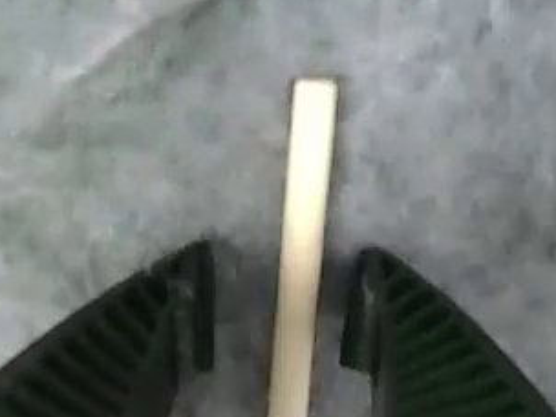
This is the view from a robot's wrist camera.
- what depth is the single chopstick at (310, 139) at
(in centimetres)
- 12.2 cm
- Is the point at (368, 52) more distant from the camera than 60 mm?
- Yes
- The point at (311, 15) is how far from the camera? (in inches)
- 4.7 in
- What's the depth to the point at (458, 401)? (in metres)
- 0.099 m
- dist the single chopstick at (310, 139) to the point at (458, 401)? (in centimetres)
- 4.2 cm
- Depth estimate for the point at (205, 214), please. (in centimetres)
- 12.7 cm
